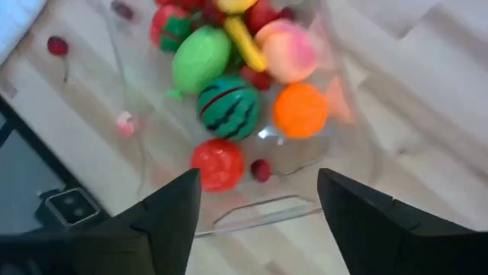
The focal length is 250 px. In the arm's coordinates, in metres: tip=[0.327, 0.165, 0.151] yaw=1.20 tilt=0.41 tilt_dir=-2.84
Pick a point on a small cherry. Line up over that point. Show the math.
Small cherry: pixel (261, 170)
Where the gripper would land: (292, 147)
Gap right in the image ≈ -0.029 m
Gap up in the image ≈ -0.022 m
Image right, in the arm's axes = (cos(yaw), sin(yaw)) = (cos(1.20), sin(1.20)) = (0.362, 0.932)
Image up, in the arm's axes = (-sin(yaw), cos(yaw)) = (-0.932, 0.362)
Move = gap right · image right + gap up · image up = -0.029 · (0.362, 0.932) + (-0.022) · (-0.932, 0.362) = (0.010, -0.035) m
New position = tip + move = (0.327, 0.165) + (0.010, -0.035) = (0.337, 0.130) m
Length of the move = √(0.010² + (-0.035)²) = 0.036 m
Lined up already (within 0.02 m)? 0.036 ≥ 0.02, so no
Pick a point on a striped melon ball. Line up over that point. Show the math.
Striped melon ball: pixel (229, 105)
Where the gripper would land: (292, 147)
Gap right in the image ≈ -0.047 m
Gap up in the image ≈ 0.039 m
Image right, in the arm's axes = (cos(yaw), sin(yaw)) = (cos(1.20), sin(1.20)) = (0.362, 0.932)
Image up, in the arm's axes = (-sin(yaw), cos(yaw)) = (-0.932, 0.362)
Move = gap right · image right + gap up · image up = -0.047 · (0.362, 0.932) + 0.039 · (-0.932, 0.362) = (-0.053, -0.030) m
New position = tip + move = (0.327, 0.165) + (-0.053, -0.030) = (0.274, 0.135) m
Length of the move = √((-0.053)² + (-0.030)²) = 0.061 m
Lined up already (within 0.02 m)? 0.061 ≥ 0.02, so no
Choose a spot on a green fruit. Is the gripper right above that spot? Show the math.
Green fruit: pixel (200, 56)
Where the gripper would land: (292, 147)
Gap right in the image ≈ -0.081 m
Gap up in the image ≈ 0.085 m
Image right, in the arm's axes = (cos(yaw), sin(yaw)) = (cos(1.20), sin(1.20)) = (0.362, 0.932)
Image up, in the arm's axes = (-sin(yaw), cos(yaw)) = (-0.932, 0.362)
Move = gap right · image right + gap up · image up = -0.081 · (0.362, 0.932) + 0.085 · (-0.932, 0.362) = (-0.109, -0.045) m
New position = tip + move = (0.327, 0.165) + (-0.109, -0.045) = (0.218, 0.120) m
Length of the move = √((-0.109)² + (-0.045)²) = 0.118 m
Lined up (within 0.02 m)? 0.118 ≥ 0.02, so no
